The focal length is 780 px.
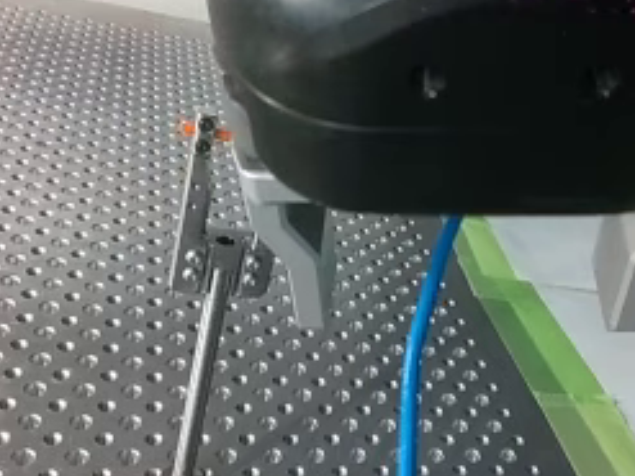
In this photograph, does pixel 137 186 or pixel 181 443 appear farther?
pixel 137 186

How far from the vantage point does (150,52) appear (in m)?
0.75

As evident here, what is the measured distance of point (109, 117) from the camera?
24.24 inches

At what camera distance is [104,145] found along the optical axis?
575 mm

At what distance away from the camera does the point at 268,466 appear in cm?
34.6

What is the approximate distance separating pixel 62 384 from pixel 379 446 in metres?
0.15

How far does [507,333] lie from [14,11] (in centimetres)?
55.0

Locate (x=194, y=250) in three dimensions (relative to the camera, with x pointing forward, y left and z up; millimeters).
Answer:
(259, 39, -4)

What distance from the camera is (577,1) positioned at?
72mm

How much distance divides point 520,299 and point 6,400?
31.6cm

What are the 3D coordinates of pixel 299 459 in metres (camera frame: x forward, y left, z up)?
(0.353, 0.008, -0.100)

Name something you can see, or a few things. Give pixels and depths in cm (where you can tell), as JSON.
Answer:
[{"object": "orange-tipped clip", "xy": [204, 135], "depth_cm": 23.9}, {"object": "blue cable", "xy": [410, 405]}, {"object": "plain post", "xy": [196, 376], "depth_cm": 29.0}]

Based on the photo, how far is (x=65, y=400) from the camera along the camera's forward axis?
14.08 inches

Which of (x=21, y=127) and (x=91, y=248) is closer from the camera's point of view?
(x=91, y=248)

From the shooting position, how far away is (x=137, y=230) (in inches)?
19.32

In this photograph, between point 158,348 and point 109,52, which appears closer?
point 158,348

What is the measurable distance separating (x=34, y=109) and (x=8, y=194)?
4.88 inches

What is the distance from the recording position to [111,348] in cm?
39.6
